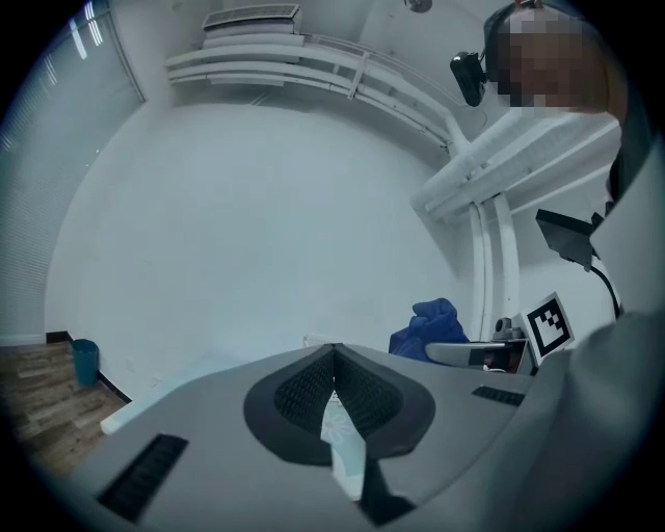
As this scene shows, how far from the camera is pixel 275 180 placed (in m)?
0.862

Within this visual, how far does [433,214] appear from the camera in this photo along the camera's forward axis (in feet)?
3.602

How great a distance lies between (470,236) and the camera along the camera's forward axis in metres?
1.039

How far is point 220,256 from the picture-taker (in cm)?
71.0

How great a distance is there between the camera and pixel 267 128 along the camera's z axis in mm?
930

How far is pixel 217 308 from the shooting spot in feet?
2.151

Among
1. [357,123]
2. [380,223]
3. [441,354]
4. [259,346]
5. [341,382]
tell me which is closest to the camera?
[341,382]

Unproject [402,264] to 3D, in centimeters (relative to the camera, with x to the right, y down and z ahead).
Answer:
(45.3, -1.6, 96.1)

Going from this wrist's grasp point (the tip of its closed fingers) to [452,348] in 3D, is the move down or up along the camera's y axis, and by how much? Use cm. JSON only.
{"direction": "down", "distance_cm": 4.3}

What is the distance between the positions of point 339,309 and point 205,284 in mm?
705

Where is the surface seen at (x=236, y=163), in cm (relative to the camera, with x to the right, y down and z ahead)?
(-62.8, -67.8, 82.3)

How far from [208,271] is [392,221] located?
3.724 feet

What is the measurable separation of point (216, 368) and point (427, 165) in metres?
2.163

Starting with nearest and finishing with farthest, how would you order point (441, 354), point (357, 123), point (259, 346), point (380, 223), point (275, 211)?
point (441, 354) < point (259, 346) < point (275, 211) < point (380, 223) < point (357, 123)

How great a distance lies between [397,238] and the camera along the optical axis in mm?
987

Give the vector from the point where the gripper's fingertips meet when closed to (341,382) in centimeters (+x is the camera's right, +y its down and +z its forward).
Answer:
(-0.2, 2.5, -1.8)

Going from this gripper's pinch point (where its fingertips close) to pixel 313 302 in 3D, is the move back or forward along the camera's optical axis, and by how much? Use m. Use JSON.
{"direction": "forward", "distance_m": 0.671}

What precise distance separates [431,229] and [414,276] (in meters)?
0.454

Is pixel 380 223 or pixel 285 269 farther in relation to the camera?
pixel 380 223

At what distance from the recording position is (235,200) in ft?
2.566

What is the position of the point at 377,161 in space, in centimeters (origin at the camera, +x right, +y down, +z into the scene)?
(36.3, -84.8, 109.5)

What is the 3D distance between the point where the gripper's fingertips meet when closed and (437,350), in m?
0.139

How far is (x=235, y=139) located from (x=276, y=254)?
0.971 m

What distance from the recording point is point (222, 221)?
744 millimetres

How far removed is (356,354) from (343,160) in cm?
124.3

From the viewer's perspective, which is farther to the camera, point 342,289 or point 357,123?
point 357,123

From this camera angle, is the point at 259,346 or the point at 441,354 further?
the point at 259,346
